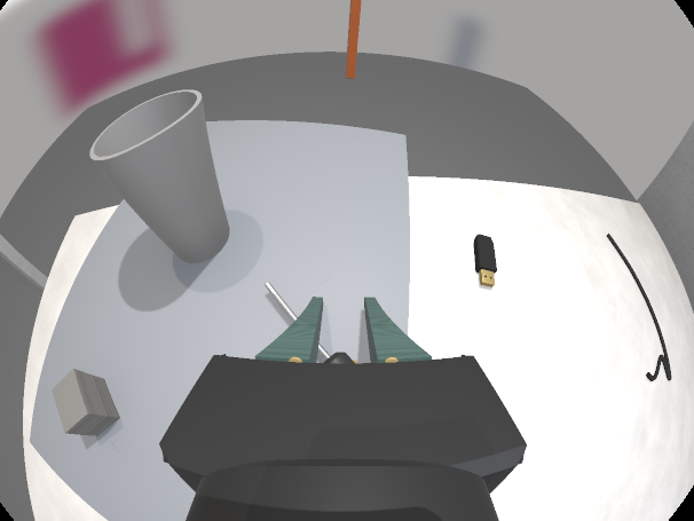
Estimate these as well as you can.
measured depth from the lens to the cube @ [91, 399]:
9.1 cm
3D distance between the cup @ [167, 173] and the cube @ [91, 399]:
15.2 cm
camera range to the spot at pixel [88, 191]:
136.0 cm
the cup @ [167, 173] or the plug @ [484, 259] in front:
the cup
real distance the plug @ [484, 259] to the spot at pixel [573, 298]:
11.5 cm
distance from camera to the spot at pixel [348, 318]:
16.6 cm
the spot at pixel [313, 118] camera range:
186.6 cm
